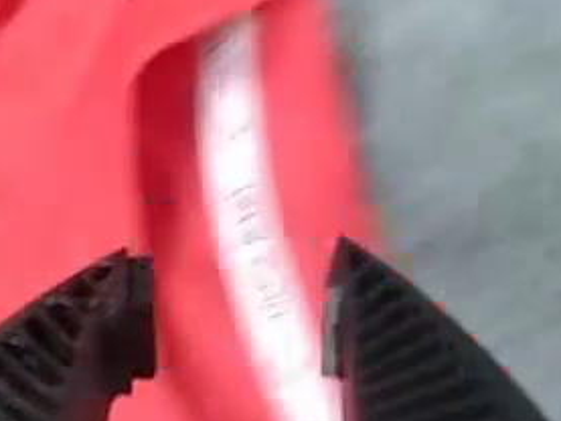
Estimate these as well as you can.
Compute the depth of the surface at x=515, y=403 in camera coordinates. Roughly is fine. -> 10 centimetres
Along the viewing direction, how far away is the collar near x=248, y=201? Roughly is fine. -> 17 centimetres
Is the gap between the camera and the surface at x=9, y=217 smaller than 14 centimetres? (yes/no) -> No
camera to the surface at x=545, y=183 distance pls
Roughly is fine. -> 18 centimetres
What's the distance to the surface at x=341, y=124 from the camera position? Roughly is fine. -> 18 centimetres
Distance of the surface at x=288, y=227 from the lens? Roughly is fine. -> 18 centimetres
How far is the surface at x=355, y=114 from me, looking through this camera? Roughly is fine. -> 18 centimetres
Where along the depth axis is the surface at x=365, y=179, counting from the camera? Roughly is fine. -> 18 centimetres
